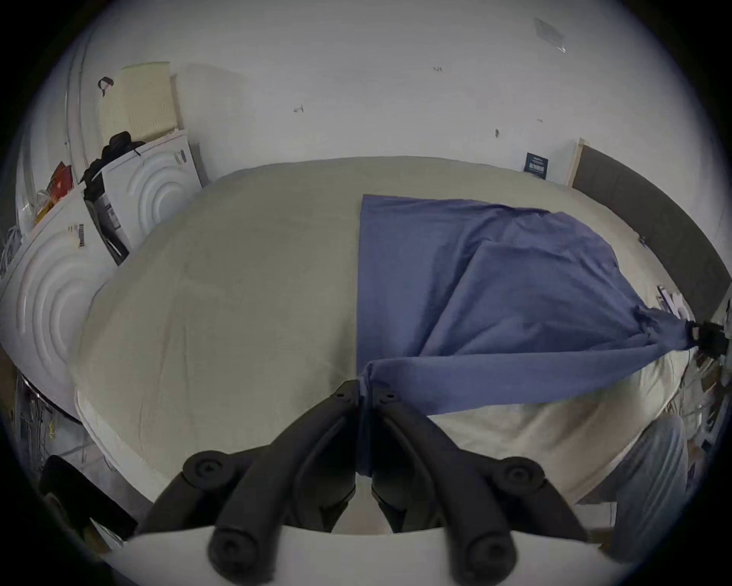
Of point (421, 214) and point (318, 416), which has the smaller depth?
Answer:
Point (318, 416)
How much farther into the scene does point (421, 199) lie than point (258, 440), in millimeters? A rough figure will do.
Answer:
Approximately 263mm
Checking: how far is point (401, 149) from point (311, 325), in millimeters? A rough figure will do.
Answer:
Approximately 1006mm
Depth-wise, how much farther is point (401, 149) than point (311, 325), in millimeters? A rough figure will do.
Answer:
Approximately 656mm
Guess how far point (455, 415) is from the lens. Give it in millimeters. A rough figure will do.
Answer:
Approximately 154mm
